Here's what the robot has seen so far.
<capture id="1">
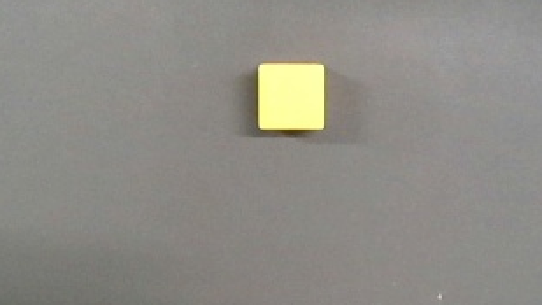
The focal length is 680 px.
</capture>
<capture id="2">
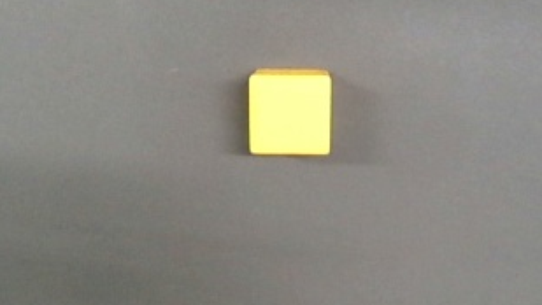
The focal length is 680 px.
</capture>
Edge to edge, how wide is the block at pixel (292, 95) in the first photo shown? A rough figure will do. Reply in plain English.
0.05 meters or so.
